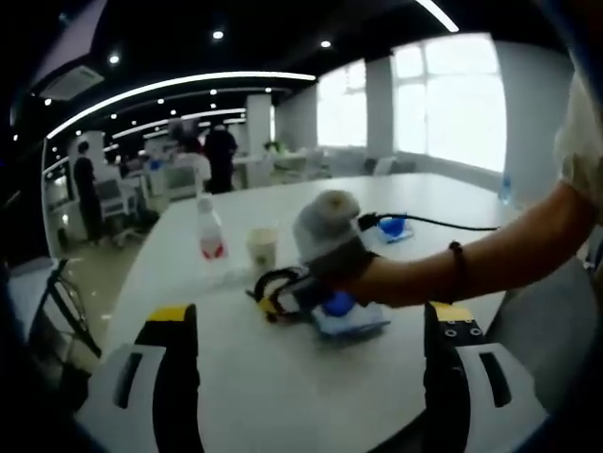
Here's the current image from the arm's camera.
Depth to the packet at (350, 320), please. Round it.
1 ft, roughly.

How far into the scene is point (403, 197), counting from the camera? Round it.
Looks like 3 ft.

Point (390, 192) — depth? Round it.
Looks like 3 ft.

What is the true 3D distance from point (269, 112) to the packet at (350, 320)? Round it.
20 ft or so.

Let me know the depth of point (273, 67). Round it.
Looks like 11 ft.

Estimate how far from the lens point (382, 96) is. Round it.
I'd say 8 ft.

